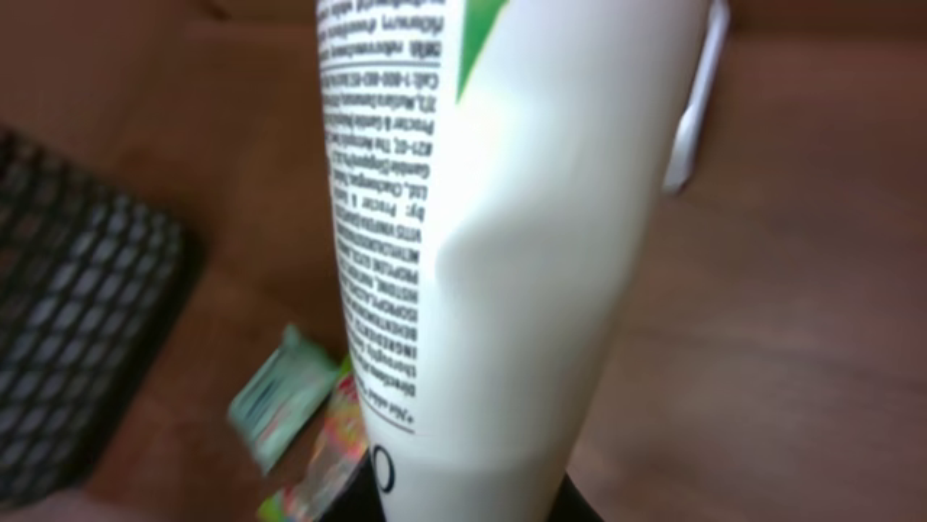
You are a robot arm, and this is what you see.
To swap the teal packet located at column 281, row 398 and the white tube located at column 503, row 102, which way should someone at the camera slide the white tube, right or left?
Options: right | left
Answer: left
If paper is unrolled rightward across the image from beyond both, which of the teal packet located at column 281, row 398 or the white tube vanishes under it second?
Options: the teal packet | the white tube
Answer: the white tube
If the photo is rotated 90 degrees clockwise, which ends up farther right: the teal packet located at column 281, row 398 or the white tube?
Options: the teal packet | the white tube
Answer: the white tube
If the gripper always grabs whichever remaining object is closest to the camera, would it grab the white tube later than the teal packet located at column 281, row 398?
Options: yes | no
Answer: no
